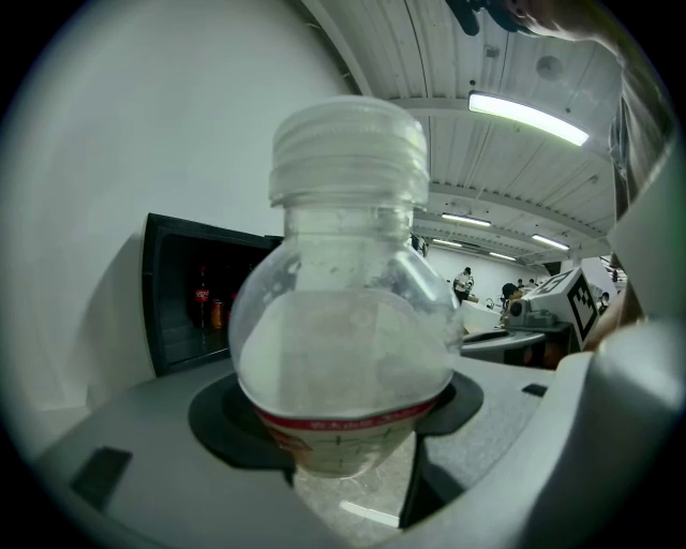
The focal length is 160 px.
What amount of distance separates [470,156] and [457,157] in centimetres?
19.9

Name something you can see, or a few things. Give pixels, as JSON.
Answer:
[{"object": "clear plastic drink bottle", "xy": [346, 322]}]

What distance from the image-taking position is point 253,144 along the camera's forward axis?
631 millimetres

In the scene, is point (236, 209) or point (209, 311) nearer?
point (209, 311)

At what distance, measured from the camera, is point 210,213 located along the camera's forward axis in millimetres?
563

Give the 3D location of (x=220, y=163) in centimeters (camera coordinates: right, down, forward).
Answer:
(-54.1, -48.3, 52.7)

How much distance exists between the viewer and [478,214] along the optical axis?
3.159 metres

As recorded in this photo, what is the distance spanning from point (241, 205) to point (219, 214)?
12.9 cm

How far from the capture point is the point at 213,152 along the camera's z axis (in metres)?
0.482

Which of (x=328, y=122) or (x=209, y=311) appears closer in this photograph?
(x=328, y=122)

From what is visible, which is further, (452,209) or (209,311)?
(452,209)

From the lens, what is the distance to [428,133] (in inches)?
62.92

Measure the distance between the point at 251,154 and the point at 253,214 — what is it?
31.5cm

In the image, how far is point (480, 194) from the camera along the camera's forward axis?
2410 mm

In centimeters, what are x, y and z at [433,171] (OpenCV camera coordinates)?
(162.9, -185.0, 241.8)

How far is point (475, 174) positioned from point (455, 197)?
88.9 centimetres

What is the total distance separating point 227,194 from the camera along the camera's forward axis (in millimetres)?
610

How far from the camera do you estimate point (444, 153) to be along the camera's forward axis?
74.01 inches
